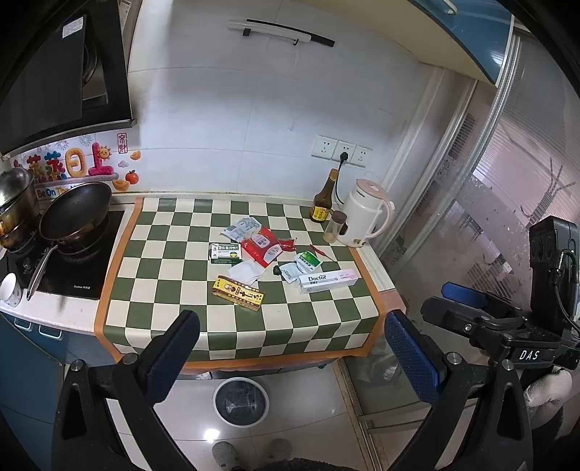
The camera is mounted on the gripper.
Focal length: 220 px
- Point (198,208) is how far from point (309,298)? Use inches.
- Approximately 15.3 in
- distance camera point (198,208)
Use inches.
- Approximately 22.8 in
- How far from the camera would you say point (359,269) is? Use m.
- Approximately 0.583 m
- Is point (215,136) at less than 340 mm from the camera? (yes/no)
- No
